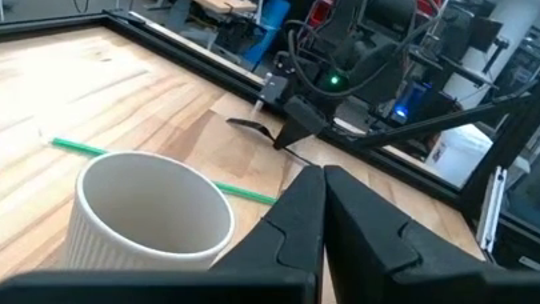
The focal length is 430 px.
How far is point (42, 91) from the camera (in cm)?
47.6
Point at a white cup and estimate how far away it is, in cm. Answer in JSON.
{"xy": [156, 215], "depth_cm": 26.0}
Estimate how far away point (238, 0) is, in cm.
242.5
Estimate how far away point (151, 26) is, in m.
0.845
